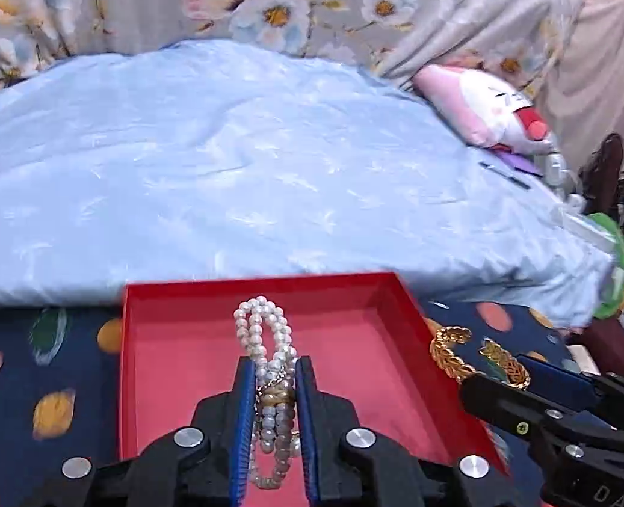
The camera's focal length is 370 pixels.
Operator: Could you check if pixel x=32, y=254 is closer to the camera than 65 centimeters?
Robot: Yep.
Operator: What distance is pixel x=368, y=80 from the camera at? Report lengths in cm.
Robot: Roughly 101 centimeters.
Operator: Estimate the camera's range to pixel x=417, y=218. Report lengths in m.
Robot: Close to 0.47 meters.
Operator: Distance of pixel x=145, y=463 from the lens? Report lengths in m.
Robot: It's about 0.06 meters away.
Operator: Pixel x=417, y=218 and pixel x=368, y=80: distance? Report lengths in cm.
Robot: Close to 71 centimeters.
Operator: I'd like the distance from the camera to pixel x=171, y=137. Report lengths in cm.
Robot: Approximately 49 centimeters.
